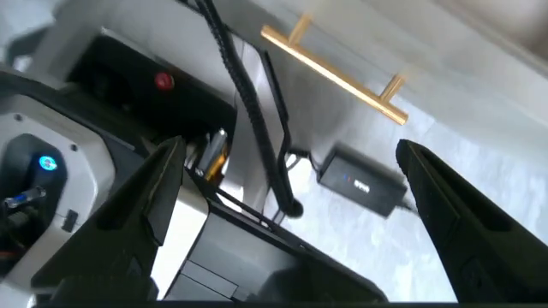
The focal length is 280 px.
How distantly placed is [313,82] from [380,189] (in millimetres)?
335

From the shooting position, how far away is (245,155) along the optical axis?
49.3 cm

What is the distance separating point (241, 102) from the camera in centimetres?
46.5

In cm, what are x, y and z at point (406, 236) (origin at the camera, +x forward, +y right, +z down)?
(80.4, 38.2, 23.5)

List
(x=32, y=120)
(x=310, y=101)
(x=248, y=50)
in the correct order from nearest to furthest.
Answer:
1. (x=32, y=120)
2. (x=248, y=50)
3. (x=310, y=101)

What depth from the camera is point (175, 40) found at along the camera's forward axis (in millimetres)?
458

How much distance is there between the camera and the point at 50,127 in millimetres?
267

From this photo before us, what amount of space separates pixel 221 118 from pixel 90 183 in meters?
0.257

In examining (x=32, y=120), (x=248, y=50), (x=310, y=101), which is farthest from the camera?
(x=310, y=101)

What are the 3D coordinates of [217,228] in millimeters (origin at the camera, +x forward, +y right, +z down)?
(290, -58, 76)

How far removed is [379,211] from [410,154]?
0.699 metres

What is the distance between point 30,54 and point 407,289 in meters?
1.101

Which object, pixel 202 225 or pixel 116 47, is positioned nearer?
pixel 202 225

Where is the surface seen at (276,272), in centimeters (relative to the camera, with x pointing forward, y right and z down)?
(30.0, 0.3, 12.6)

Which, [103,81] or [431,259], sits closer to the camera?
[103,81]

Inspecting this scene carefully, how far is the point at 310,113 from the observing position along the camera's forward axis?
0.741m

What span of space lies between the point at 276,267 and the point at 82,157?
0.219m

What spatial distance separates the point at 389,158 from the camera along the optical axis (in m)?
0.758

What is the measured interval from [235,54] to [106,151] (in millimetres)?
248

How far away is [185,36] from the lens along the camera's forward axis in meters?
0.453

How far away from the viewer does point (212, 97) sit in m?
0.481

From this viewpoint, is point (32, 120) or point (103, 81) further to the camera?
point (103, 81)

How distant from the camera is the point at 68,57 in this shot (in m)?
0.484
